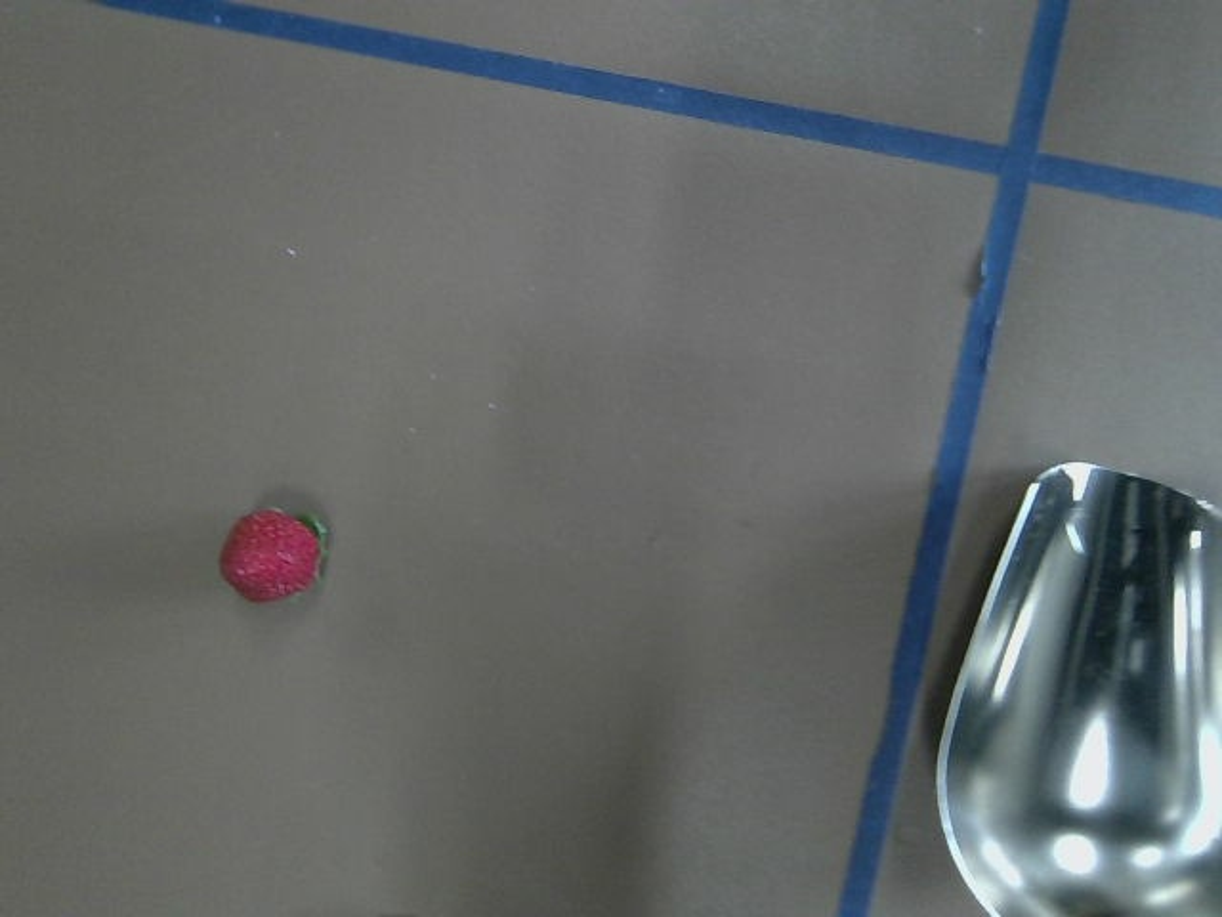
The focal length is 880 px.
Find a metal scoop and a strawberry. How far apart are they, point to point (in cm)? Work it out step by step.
Metal scoop: pixel (1089, 688), depth ≈ 27.7 cm
Strawberry: pixel (272, 556), depth ≈ 29.4 cm
Difference in the image plane ≈ 26.6 cm
Depth difference = 29.4 - 27.7 = 1.7 cm
Straight-line distance = √(difference in the image plane² + depth difference²) = √(26.6² + 1.7²) = 26.7 cm
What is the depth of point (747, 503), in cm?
30.4
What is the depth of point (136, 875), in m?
0.32
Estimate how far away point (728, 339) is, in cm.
30.5
